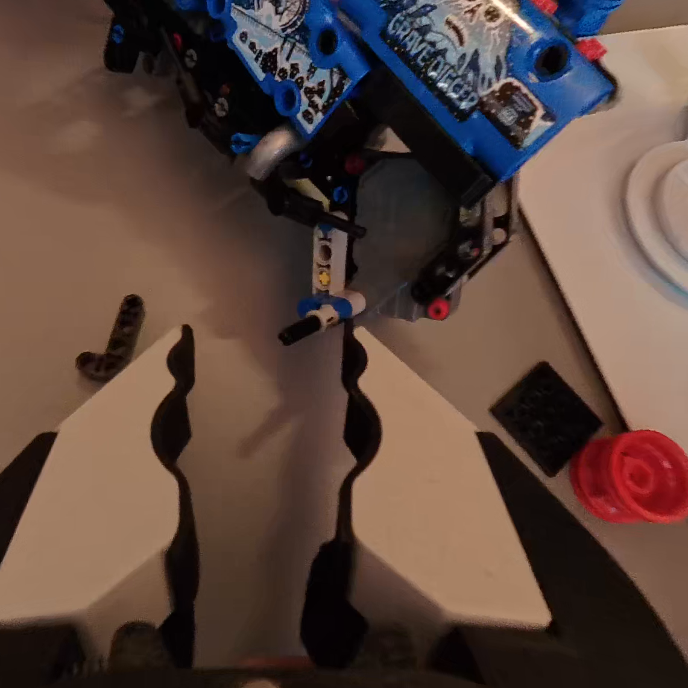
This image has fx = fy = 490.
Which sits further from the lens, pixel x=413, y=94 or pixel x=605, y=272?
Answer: It's pixel x=605, y=272.
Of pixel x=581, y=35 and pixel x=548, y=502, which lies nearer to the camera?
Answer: It's pixel x=548, y=502.
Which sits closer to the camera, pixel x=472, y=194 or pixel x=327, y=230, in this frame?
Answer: Pixel x=472, y=194, by the look of it.
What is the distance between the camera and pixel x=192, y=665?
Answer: 133 millimetres or so.
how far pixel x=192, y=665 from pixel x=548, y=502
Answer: That's roughly 116 millimetres.
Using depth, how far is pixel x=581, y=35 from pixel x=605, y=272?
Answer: Best guess: 135 millimetres.
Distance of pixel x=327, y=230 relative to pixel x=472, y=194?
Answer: It's about 48 millimetres.
